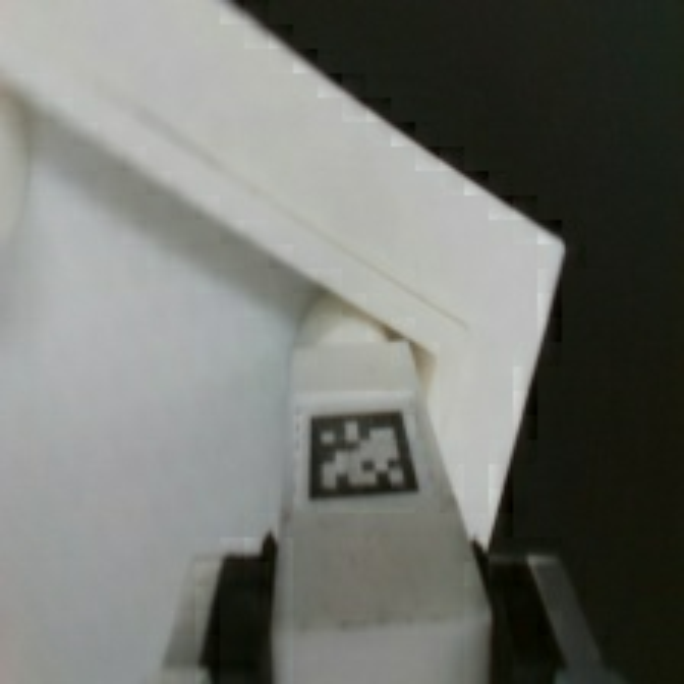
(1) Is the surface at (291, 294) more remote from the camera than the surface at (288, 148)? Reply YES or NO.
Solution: YES
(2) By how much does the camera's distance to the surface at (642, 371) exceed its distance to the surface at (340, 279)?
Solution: About 4.2 cm
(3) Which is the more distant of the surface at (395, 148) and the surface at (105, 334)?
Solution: The surface at (105, 334)
